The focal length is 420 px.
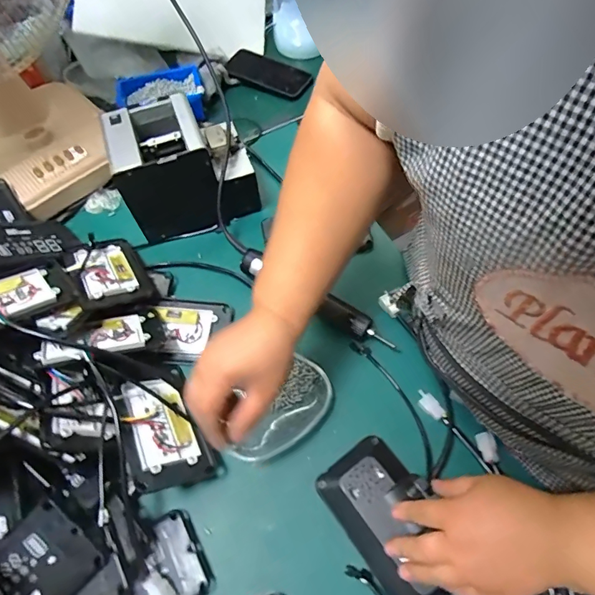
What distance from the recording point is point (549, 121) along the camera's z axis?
0.618ft

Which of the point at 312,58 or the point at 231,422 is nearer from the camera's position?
the point at 231,422

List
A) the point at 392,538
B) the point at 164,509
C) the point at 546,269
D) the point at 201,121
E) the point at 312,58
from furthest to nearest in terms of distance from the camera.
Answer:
the point at 312,58
the point at 201,121
the point at 164,509
the point at 392,538
the point at 546,269

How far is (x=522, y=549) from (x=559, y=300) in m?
0.220

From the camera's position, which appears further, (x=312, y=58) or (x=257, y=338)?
(x=312, y=58)

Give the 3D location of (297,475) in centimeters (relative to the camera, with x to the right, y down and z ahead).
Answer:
(0.0, 20.0, 47.6)

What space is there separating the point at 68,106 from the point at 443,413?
79.0cm

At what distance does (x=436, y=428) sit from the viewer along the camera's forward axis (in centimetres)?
48.3

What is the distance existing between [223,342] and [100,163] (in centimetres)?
47.0

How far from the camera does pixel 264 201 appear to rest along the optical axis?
0.681 m

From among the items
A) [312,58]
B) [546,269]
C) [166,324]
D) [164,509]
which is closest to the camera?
[546,269]

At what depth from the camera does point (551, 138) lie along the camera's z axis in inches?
7.52

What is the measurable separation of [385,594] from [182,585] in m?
0.201

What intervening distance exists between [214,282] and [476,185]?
0.432 m

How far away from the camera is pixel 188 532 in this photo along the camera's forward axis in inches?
17.60

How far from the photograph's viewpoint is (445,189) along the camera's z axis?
0.794 ft

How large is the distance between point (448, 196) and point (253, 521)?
39.0 cm

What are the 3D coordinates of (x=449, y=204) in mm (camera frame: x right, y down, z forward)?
(88, -54, 244)

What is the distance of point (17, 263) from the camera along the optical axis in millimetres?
536

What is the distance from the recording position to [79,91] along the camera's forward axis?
0.791 m

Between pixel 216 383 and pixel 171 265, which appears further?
pixel 171 265

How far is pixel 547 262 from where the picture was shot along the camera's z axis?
0.702 feet

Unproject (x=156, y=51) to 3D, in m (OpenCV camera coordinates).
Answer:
(-0.296, -0.517, 0.890)
